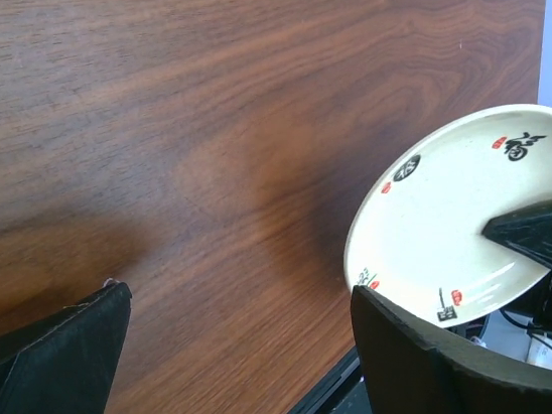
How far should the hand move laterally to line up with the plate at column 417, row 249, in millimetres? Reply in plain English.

The off-center distance of the plate at column 417, row 249 from the gripper centerline is 106 mm to the right.

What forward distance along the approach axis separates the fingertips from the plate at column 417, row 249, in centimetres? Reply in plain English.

The approach-axis offset between the TCP and the plate at column 417, row 249 is 7.2 cm.

